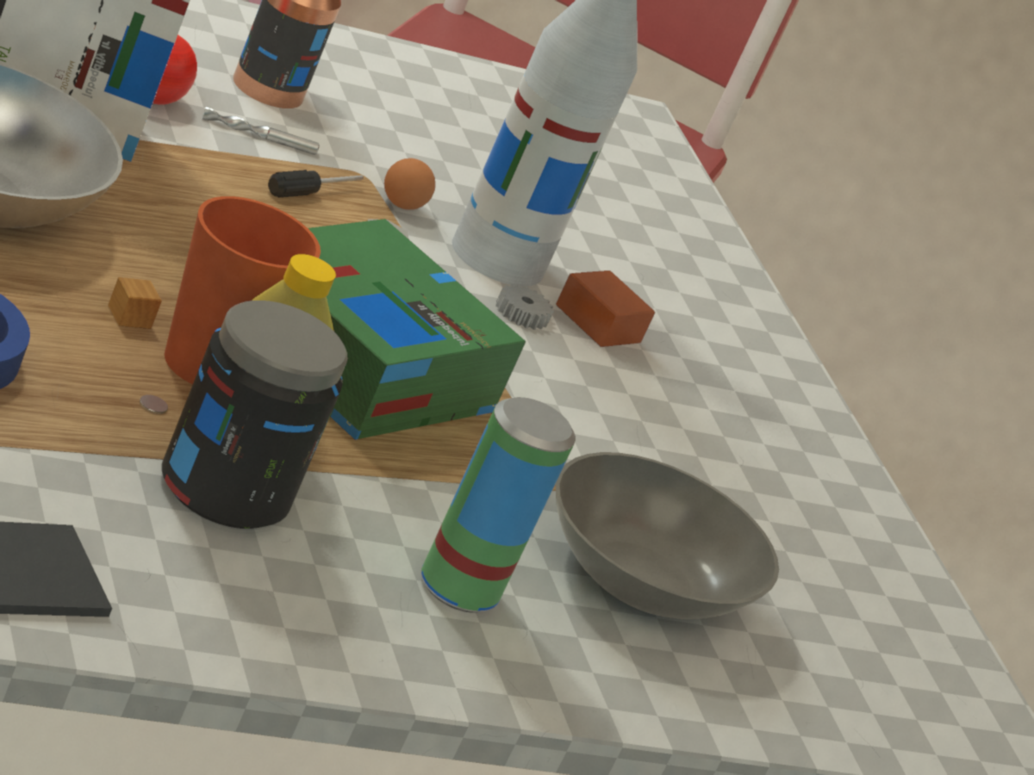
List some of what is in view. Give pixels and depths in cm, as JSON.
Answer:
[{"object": "can", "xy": [497, 504], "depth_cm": 174.5}]

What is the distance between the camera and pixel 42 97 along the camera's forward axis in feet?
6.712

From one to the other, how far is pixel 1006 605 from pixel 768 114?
144.3 centimetres

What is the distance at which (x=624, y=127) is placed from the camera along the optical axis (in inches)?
99.60

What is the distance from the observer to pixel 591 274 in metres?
2.185

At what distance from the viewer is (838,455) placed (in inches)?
85.12

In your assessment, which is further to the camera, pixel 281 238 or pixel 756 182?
pixel 756 182

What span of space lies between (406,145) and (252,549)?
0.645 meters

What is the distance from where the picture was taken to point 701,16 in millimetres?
3638

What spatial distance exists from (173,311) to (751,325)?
53.5 centimetres

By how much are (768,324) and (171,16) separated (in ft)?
1.819

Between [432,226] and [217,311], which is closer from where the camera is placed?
[217,311]

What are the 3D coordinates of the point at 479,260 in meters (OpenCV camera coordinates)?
(-0.028, -0.096, 2.183)

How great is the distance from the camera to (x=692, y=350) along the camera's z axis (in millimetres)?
2214

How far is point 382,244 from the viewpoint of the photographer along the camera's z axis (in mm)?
2021

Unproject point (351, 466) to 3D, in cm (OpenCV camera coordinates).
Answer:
(-10.8, 5.2, 188.1)

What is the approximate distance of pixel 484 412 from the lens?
200.3 centimetres

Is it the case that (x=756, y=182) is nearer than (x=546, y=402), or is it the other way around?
(x=546, y=402)
